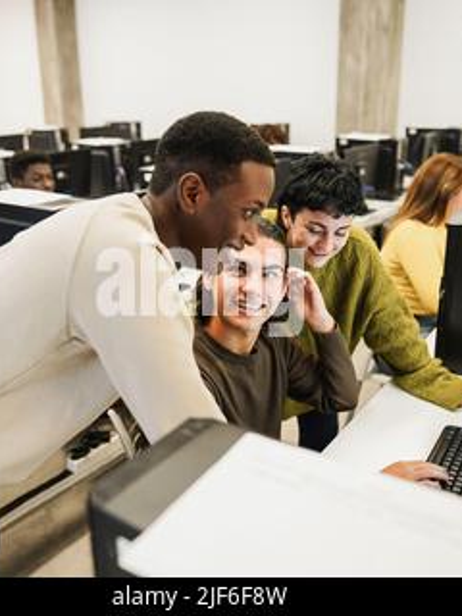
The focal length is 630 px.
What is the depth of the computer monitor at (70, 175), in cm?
423.4
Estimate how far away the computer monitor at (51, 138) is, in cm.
587.5
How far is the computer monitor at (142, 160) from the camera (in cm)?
477.3
